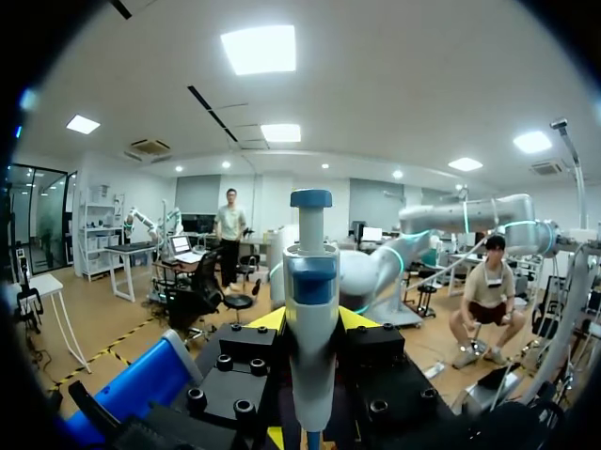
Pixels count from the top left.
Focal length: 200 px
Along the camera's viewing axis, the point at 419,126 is 222.5 centimetres out.
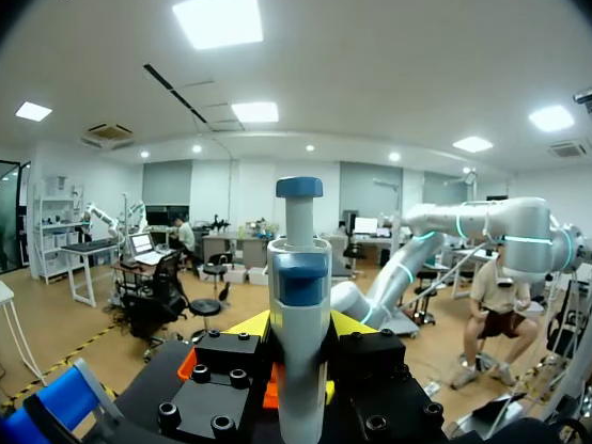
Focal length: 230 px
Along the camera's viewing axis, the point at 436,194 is 533.6 centimetres out.
